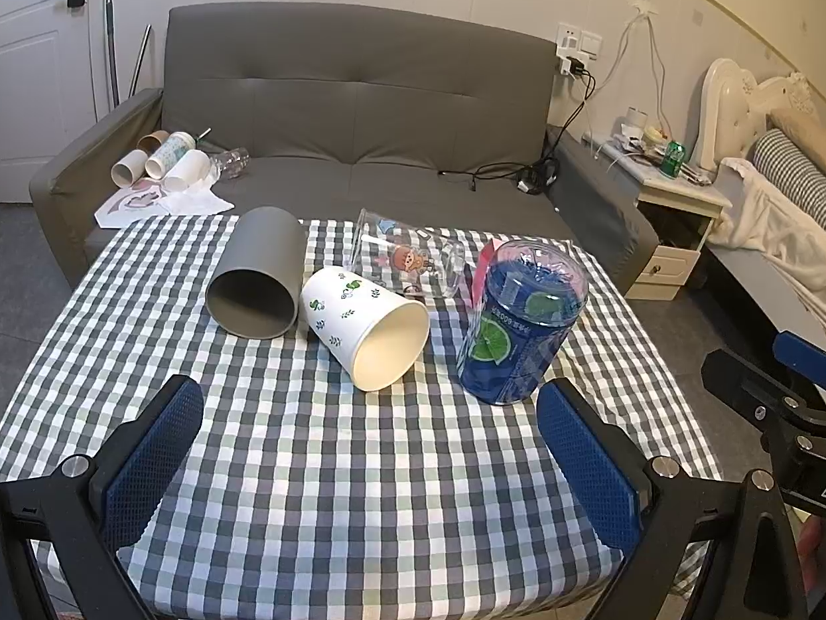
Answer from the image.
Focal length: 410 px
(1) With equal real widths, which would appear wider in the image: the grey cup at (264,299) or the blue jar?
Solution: the blue jar
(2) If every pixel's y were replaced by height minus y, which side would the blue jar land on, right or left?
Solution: right
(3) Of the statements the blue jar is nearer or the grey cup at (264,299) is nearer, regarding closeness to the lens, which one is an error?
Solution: the grey cup is nearer
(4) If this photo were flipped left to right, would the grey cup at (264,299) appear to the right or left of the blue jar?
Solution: right
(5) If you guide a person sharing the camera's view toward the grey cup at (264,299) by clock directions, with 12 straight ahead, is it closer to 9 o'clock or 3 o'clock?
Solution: 9 o'clock
